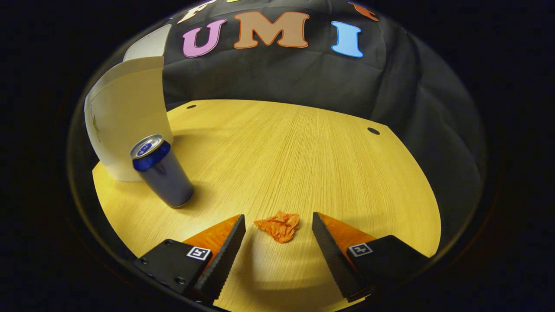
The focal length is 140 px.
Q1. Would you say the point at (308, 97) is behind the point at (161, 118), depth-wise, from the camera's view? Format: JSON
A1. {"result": true}

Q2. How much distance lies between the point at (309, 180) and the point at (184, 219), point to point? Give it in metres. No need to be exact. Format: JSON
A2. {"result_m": 0.20}

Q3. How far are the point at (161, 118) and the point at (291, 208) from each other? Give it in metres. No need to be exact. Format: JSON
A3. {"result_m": 0.34}

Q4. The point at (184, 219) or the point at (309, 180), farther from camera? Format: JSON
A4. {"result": "point at (309, 180)"}

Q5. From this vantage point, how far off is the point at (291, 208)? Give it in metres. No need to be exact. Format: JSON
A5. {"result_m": 0.19}

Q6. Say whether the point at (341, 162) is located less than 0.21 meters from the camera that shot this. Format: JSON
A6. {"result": false}

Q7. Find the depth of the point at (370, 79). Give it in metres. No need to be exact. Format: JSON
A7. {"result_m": 0.41}

